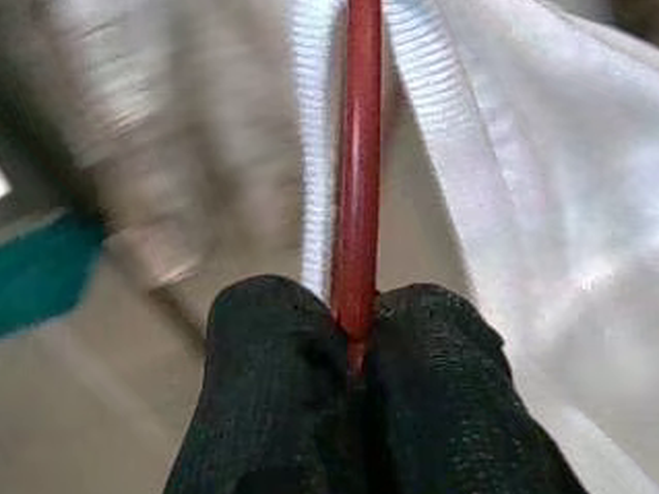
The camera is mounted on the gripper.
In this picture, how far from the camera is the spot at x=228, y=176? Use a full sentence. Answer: The camera sees the spot at x=228, y=176 at a depth of 66.1 centimeters.
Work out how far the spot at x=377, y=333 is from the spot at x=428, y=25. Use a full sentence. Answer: A straight line from the spot at x=377, y=333 to the spot at x=428, y=25 would be 5.2 centimeters long.
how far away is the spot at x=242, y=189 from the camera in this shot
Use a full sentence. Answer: Seen from the camera, the spot at x=242, y=189 lies at a depth of 67.0 centimeters.
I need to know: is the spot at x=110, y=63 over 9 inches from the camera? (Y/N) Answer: Y
